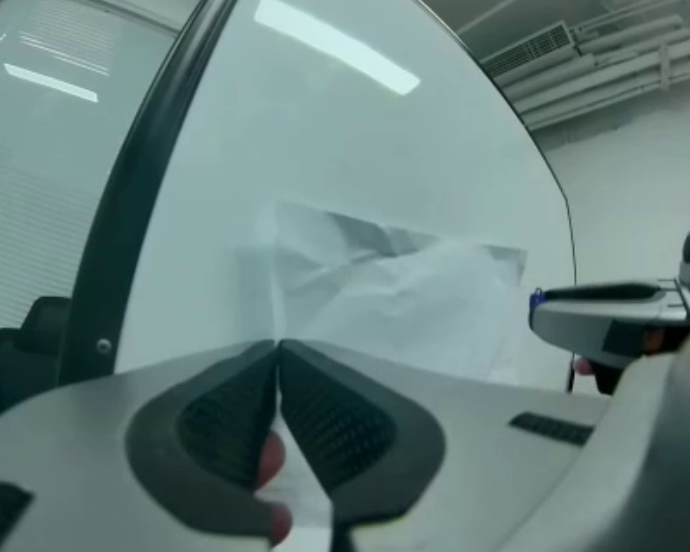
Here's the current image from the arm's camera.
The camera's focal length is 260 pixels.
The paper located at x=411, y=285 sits 17.5 centimeters from the camera.
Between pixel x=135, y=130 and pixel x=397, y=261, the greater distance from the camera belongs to pixel x=397, y=261.
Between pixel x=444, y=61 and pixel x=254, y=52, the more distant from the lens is pixel x=444, y=61.
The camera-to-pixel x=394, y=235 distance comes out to 16.5 centimeters.
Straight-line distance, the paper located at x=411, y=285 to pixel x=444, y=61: 29.2 centimeters.
